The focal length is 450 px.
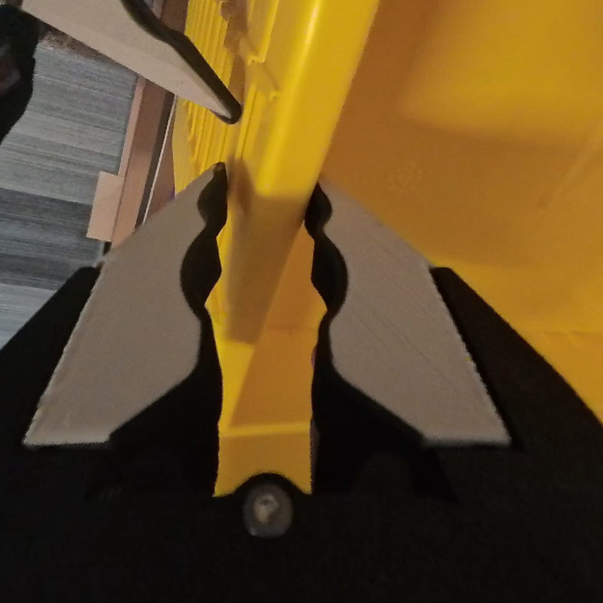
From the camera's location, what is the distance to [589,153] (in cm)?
22.0

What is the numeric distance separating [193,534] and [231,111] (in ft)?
0.368

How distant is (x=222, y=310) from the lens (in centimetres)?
14.9

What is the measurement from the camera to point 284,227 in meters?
0.124

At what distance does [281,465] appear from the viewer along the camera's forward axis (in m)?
0.192

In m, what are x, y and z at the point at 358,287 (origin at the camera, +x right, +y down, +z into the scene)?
(0.011, -0.004, 0.092)

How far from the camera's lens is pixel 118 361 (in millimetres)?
75

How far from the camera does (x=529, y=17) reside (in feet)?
0.545

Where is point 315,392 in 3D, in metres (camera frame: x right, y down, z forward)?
(0.002, 0.015, 0.085)

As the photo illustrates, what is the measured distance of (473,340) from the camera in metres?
0.083

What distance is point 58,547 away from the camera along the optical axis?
53 mm

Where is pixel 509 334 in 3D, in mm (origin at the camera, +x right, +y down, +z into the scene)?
(36, 5, 84)

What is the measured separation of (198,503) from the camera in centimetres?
5.7
